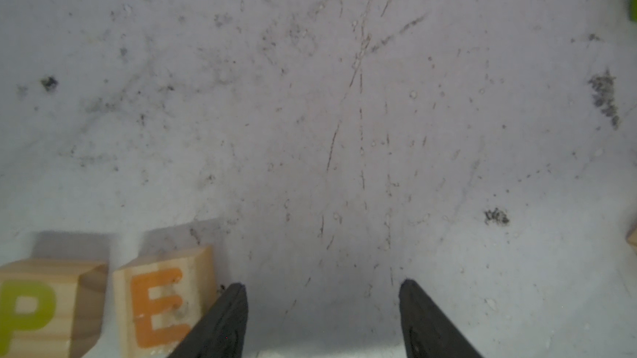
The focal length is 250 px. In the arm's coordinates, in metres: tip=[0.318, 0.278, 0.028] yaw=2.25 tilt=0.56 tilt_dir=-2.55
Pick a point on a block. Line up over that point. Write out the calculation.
Block: at (43, 298)
Going straight down, the gripper lands at: (321, 283)
Error right in the picture: about -0.095 m
Error up in the picture: about 0.003 m
Picture right, in the arm's axes = (cos(yaw), sin(yaw)) = (cos(2.25), sin(2.25)) = (-0.628, 0.778)
Picture up, in the arm's axes = (-sin(yaw), cos(yaw)) = (-0.778, -0.628)
Move = error right * picture right + error up * picture up = -0.095 * (-0.628, 0.778) + 0.003 * (-0.778, -0.628) = (0.057, -0.076) m
New position = tip + move = (0.318, 0.278) + (0.057, -0.076) = (0.375, 0.202) m
Length of the move = sqrt(0.057^2 + (-0.076)^2) = 0.095 m
Lined up before the move (within 0.02 m)? 0.095 >= 0.02, so no
